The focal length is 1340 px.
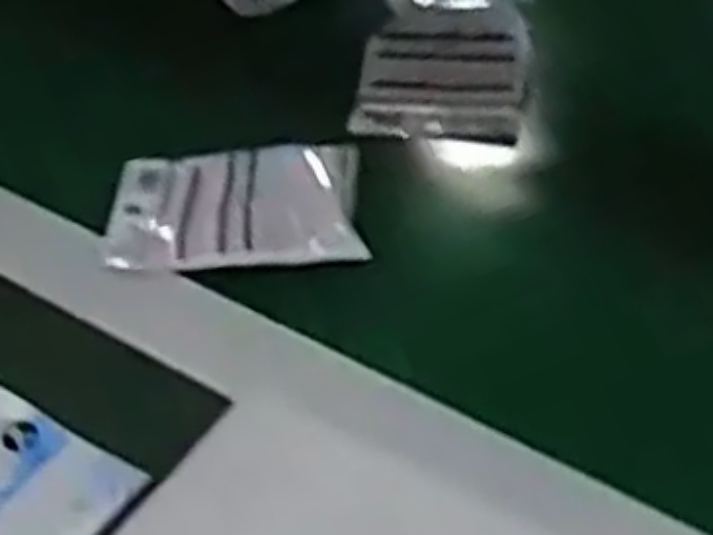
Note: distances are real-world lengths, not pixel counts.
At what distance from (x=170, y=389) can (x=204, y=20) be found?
15.83 inches

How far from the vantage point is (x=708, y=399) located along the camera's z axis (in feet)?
2.10

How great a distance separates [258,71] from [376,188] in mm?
279

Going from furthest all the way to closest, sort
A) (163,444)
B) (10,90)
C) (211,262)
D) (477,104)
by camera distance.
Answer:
(10,90), (477,104), (211,262), (163,444)

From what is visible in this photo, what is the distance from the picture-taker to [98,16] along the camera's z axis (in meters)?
0.98

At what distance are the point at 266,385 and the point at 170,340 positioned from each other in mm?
62

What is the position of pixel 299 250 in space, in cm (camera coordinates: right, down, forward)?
(-2.9, -0.8, 68.2)

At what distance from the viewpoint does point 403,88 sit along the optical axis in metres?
0.80

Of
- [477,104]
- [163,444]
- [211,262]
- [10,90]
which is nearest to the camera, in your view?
[163,444]

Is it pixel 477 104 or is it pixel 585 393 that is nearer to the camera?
pixel 585 393

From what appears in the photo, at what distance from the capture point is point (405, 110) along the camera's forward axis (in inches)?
31.27

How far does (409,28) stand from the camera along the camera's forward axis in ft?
2.65

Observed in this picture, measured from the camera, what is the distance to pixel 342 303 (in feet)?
2.19

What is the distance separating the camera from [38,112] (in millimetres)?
1026

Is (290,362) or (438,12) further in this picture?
(438,12)

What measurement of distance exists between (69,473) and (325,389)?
12.1 cm

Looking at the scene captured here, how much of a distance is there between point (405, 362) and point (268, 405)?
0.07m

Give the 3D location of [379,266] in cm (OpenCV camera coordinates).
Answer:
(1.2, 0.0, 68.4)

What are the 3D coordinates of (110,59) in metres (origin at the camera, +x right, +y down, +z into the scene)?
(-0.184, -0.155, 0.996)

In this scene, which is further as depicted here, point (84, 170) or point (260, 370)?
point (84, 170)

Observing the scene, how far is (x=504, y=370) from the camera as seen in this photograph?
24.90 inches

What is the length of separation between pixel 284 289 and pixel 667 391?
19.1cm

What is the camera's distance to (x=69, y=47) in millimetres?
998
